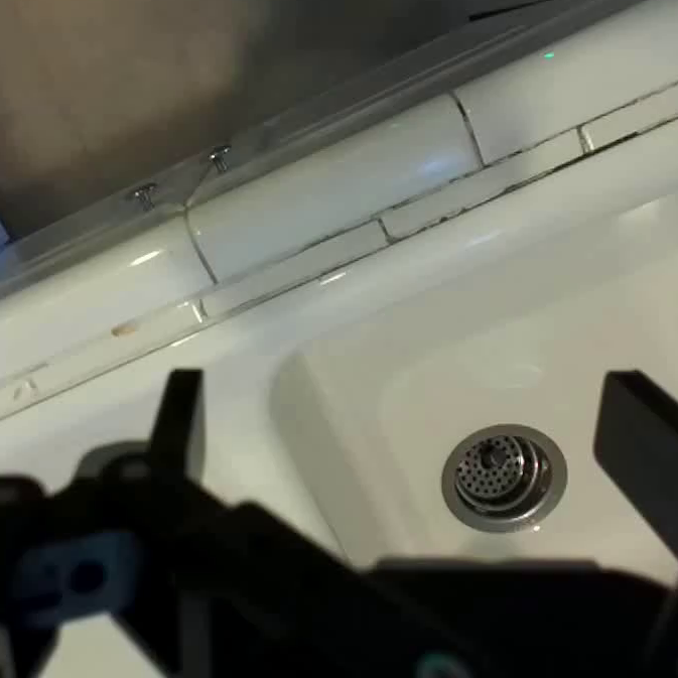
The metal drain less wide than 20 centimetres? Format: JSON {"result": true}
